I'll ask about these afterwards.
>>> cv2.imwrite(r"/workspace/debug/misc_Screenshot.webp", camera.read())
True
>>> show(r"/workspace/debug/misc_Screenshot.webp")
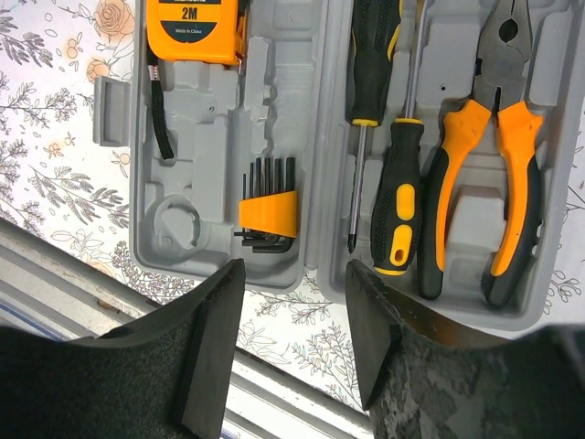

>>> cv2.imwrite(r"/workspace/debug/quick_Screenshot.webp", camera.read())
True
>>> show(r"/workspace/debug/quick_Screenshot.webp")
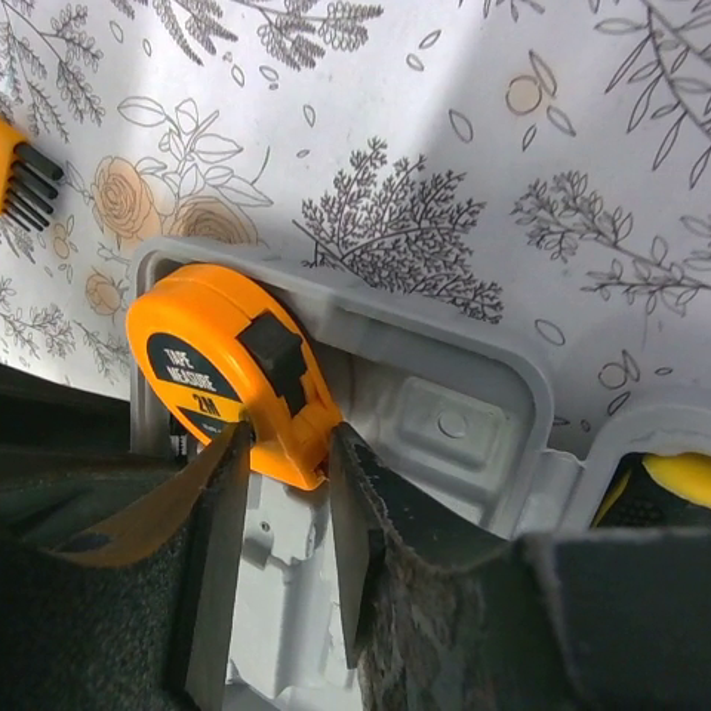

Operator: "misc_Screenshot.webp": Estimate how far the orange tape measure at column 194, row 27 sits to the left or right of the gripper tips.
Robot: 6 cm left or so.
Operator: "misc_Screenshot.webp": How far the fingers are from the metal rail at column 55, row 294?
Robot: It measures 25 cm.
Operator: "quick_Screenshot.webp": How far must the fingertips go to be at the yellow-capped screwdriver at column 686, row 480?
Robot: The fingertips are 9 cm from the yellow-capped screwdriver at column 686, row 480.
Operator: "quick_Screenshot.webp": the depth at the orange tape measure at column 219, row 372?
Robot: Estimated at 14 cm.
